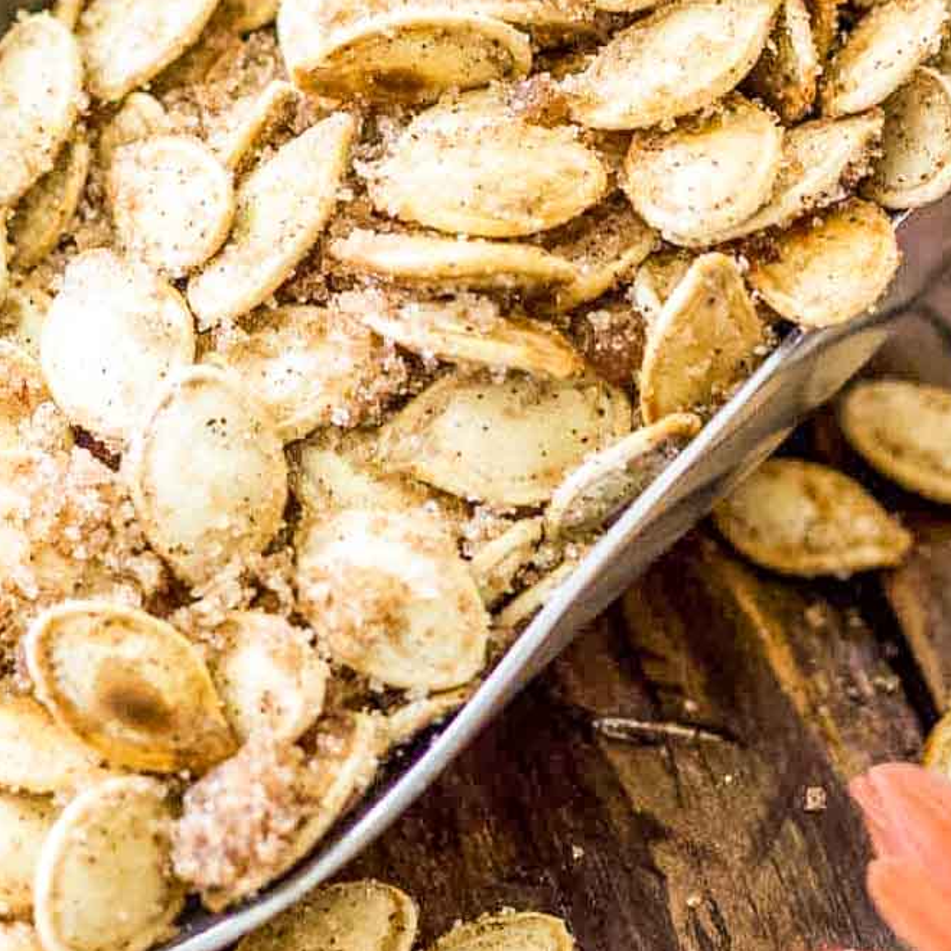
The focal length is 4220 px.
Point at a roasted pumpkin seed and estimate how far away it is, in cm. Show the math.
Location: (810, 523)
Opposite edges: (720, 504), (911, 543)
Size in the image = sqrt((911 - 720)**2 + (543 - 504)**2) = 195 px
Physical size ~ 1.7 cm
Distance = focal length * physical size / size in the image = 4220 * 1.7 / 195 = 36.8 cm
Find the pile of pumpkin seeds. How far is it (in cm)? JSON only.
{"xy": [373, 234], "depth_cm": 34.4}
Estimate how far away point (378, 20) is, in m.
0.349
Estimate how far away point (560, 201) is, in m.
0.342
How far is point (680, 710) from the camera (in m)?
0.366
